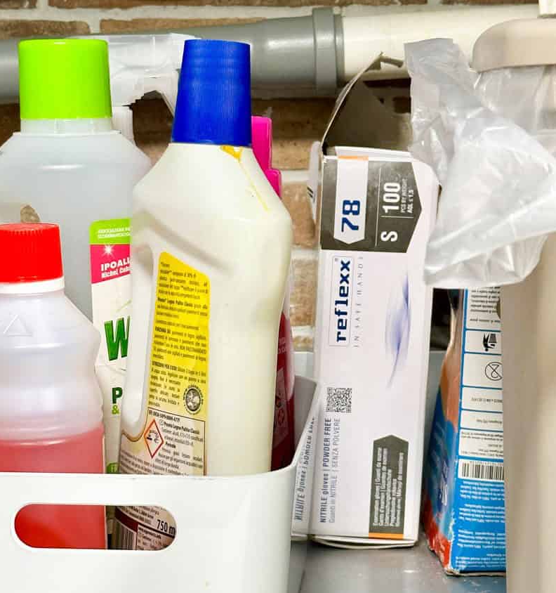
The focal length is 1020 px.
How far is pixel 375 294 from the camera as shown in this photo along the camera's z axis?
715 millimetres

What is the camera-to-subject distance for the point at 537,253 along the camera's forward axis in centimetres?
43

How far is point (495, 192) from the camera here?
0.43 m

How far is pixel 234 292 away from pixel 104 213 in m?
0.12

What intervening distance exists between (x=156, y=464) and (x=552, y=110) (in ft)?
0.89

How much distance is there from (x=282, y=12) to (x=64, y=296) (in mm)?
441

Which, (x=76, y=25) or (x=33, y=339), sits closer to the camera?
(x=33, y=339)

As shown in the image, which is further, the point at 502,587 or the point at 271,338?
the point at 502,587

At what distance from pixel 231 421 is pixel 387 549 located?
28cm

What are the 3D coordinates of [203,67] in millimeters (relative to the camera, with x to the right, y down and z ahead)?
(-39, -117, 527)

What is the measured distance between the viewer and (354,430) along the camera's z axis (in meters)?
0.73

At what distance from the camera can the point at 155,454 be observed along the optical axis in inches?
21.6

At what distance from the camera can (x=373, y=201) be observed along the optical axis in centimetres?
71

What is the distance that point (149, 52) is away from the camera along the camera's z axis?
2.63 feet

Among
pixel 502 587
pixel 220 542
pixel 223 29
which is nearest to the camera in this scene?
pixel 220 542

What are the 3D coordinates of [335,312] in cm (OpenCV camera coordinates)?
(4, 1, 72)

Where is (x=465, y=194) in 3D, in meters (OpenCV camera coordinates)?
(0.08, -0.04, 0.43)

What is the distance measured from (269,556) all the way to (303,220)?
0.45 metres

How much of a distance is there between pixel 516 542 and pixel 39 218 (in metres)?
0.32

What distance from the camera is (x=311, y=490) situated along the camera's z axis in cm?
73

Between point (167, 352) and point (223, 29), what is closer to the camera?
point (167, 352)

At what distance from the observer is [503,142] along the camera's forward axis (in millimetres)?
435

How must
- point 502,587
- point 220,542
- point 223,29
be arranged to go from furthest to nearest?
1. point 223,29
2. point 502,587
3. point 220,542
